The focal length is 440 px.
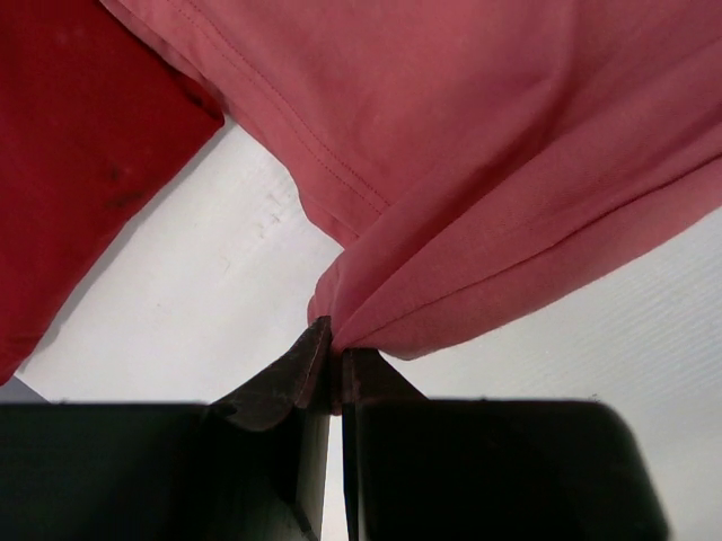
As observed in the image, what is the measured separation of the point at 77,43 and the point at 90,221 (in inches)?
3.00

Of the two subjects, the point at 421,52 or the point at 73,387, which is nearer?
the point at 421,52

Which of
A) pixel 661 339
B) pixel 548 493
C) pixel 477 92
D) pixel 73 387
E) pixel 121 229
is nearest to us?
pixel 548 493

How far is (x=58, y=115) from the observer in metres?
0.19

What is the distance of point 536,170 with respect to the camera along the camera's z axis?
0.14 m

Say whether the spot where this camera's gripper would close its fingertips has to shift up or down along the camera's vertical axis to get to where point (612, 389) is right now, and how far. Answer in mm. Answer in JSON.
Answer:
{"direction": "down", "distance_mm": 40}

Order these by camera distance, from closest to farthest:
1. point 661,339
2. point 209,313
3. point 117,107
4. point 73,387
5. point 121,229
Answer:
point 117,107 < point 661,339 < point 121,229 < point 209,313 < point 73,387

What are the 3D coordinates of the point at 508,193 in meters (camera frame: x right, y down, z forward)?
(0.048, -0.026, 0.138)

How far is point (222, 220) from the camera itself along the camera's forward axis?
0.23m

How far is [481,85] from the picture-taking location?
0.16m

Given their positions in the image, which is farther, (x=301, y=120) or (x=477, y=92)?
(x=301, y=120)

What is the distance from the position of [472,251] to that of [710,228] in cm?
12.5

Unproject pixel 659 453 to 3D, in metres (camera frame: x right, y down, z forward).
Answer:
(0.161, 0.094, 0.231)

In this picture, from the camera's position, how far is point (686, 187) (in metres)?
0.13

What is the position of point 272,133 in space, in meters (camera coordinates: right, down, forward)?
(-0.038, -0.066, 0.201)

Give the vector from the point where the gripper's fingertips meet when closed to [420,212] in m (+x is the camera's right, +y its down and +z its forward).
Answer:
(0.027, -0.039, 0.002)

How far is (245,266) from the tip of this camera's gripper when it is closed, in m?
0.11

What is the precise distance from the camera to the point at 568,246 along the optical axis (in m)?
0.14

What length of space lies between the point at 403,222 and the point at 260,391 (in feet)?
0.28

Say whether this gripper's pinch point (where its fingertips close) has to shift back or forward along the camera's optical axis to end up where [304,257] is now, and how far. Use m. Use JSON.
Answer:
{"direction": "forward", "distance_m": 0.081}

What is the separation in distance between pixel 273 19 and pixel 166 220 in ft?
0.39

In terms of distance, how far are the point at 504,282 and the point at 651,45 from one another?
88 mm

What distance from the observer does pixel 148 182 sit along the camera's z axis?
0.20 meters

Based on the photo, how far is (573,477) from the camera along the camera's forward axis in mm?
30

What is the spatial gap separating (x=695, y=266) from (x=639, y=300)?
0.03 meters

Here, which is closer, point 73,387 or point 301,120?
point 301,120

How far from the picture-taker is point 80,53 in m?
0.18
